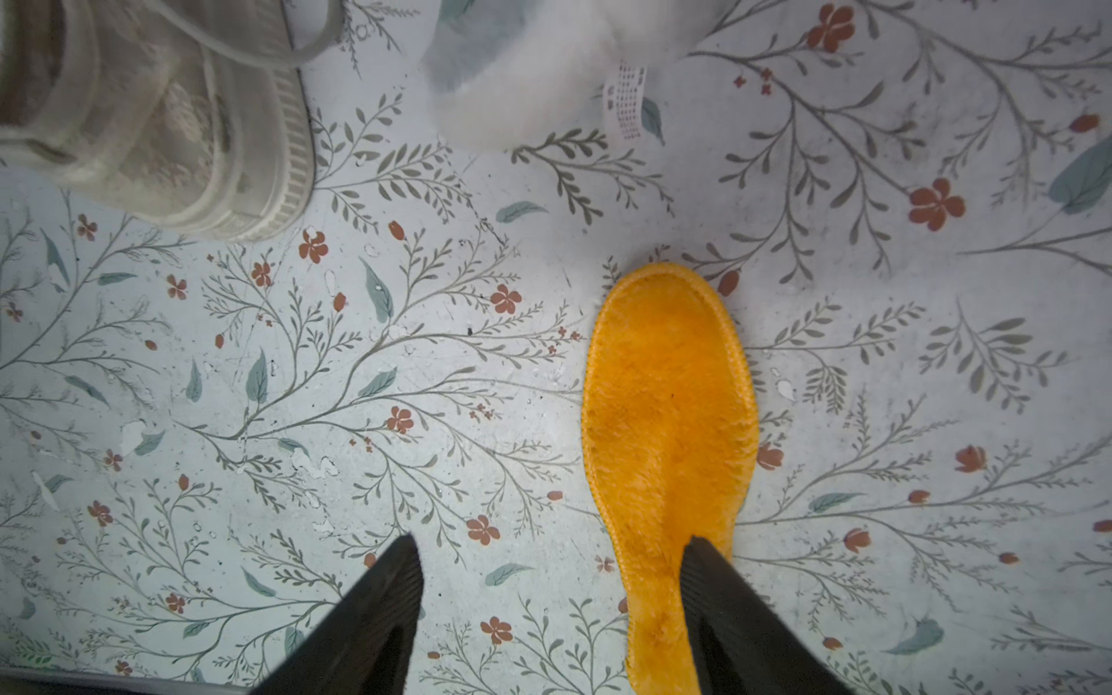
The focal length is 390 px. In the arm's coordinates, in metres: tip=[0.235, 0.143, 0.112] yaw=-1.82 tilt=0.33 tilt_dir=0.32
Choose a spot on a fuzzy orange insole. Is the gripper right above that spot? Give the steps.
Fuzzy orange insole: at (667, 434)
Going straight down, the gripper lands at: (589, 417)
Error right in the picture ≈ 0.036 m
Error up in the picture ≈ -0.005 m
Picture right, in the arm's axes = (cos(yaw), sin(yaw)) = (cos(-1.82), sin(-1.82)) = (-0.247, -0.969)
Picture up, in the arm's axes = (-sin(yaw), cos(yaw)) = (0.969, -0.247)
Move = error right * picture right + error up * picture up = 0.036 * (-0.247, -0.969) + (-0.005) * (0.969, -0.247) = (-0.014, -0.034) m
Target = tip + move = (0.235, 0.143) + (-0.014, -0.034) = (0.221, 0.109) m
Distance to move = sqrt((-0.014)^2 + (-0.034)^2) = 0.037 m
Lined up (within 0.02 m)? 0.037 >= 0.02, so no
